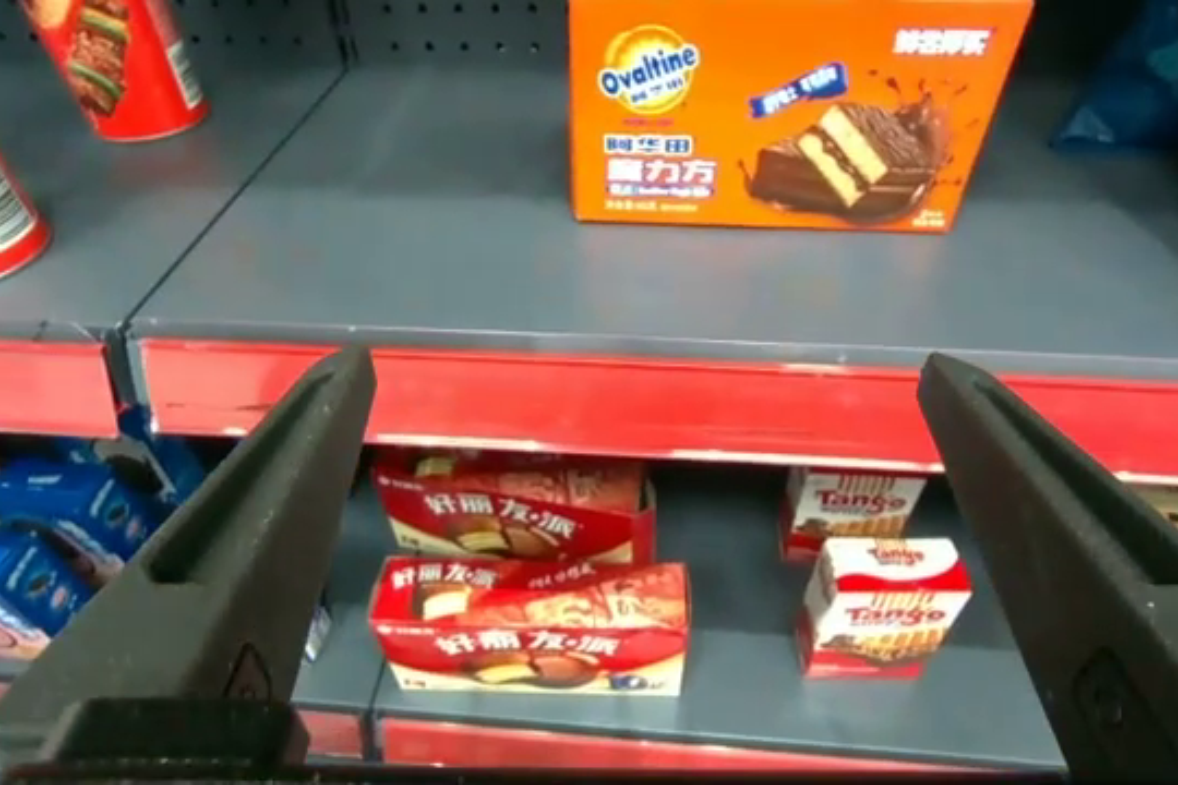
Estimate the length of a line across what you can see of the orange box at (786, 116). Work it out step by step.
True size ≈ 17.5 cm
Endpoints: (572, 116), (991, 116)
Size in pixels = 991 - 572 = 419 px
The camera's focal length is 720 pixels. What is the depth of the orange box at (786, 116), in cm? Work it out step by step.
Distance = focal length * true size / size in pixels = 720 * 17.5 / 419 = 30.1 cm
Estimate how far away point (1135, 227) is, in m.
0.331
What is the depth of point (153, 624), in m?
0.070
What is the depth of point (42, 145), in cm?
43.3
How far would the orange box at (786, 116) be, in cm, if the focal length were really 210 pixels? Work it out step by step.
Distance = focal length * true size / size in pixels = 210 * 17.5 / 419 = 8.8 cm
